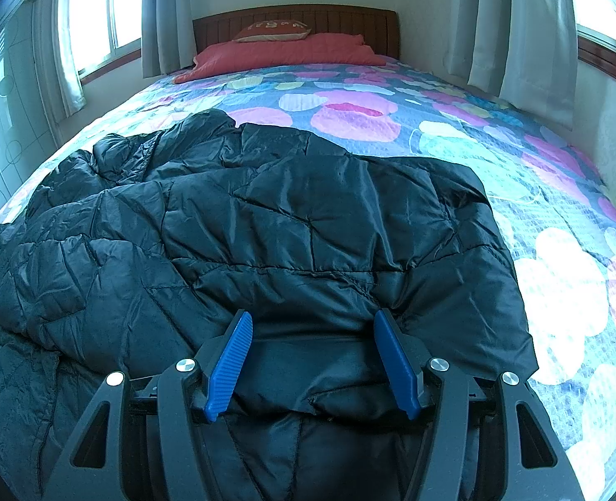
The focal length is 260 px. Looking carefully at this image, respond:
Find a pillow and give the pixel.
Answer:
(271, 26)

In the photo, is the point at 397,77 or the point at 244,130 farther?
the point at 397,77

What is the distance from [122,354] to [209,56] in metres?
1.44

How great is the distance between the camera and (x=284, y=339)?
113mm

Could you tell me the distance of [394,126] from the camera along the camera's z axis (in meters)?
0.30

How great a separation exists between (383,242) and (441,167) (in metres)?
0.08

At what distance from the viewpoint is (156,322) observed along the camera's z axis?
0.11 meters

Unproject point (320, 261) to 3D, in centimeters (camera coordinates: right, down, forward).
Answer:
(0.6, 0.5, 12.6)

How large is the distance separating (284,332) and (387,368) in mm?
50

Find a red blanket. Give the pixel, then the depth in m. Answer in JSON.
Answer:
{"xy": [296, 52], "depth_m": 0.888}

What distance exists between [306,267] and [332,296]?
0.02 metres

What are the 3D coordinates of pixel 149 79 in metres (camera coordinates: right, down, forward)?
(-1.076, -1.141, 1.178)

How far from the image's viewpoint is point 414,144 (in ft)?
0.84

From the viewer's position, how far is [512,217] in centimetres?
17.0

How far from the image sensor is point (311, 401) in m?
0.09

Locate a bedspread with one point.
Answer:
(562, 275)

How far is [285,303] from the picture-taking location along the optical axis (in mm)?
114

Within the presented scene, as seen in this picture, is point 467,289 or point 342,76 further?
point 342,76

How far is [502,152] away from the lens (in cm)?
26.5

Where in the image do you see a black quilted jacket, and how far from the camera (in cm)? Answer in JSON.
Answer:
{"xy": [293, 217], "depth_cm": 14.1}

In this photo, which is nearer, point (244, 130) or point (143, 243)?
point (143, 243)
